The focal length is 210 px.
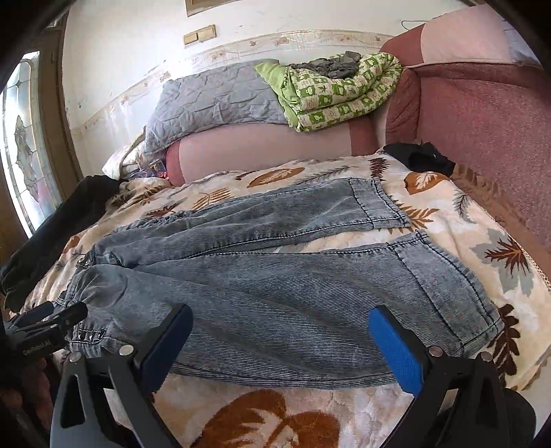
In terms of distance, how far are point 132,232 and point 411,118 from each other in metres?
0.871

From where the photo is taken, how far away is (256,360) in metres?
0.138

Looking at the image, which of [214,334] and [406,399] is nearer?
[406,399]

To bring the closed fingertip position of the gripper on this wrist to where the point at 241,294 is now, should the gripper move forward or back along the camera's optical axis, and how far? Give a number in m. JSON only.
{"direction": "forward", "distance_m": 0.058}

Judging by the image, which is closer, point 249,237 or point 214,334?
point 214,334

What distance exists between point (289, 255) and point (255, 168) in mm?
540

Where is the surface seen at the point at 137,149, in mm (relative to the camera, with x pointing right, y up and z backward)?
(-605, 395, -691)

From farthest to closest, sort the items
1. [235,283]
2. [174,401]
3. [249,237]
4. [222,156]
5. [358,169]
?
[222,156]
[358,169]
[249,237]
[235,283]
[174,401]

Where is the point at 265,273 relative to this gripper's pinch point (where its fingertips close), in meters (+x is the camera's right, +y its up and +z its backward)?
(-0.016, 0.005, -0.086)

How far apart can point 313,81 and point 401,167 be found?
0.349 metres

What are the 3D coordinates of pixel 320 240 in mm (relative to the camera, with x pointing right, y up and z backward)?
(55, 2, -281)

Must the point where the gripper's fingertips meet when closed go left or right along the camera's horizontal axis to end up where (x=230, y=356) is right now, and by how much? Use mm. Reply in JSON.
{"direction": "left", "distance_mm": 38}

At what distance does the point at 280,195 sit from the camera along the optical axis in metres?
0.372

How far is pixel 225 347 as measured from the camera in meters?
0.149

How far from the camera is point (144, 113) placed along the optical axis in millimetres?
807

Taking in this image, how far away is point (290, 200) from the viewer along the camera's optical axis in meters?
0.331

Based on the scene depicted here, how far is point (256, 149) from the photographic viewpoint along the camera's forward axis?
66.0cm

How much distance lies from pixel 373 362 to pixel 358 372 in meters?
0.014

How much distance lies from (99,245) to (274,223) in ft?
1.159

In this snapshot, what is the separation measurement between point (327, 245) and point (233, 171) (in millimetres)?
522

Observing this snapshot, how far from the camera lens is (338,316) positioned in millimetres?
165

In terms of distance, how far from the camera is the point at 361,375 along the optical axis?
12.3cm

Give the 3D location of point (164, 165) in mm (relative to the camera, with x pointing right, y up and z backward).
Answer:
(-472, 312, -734)

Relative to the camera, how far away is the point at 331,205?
13.15 inches

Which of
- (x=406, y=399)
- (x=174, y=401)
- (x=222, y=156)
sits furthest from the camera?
(x=222, y=156)

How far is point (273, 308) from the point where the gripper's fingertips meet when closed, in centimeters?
4.8

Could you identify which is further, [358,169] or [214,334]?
[358,169]
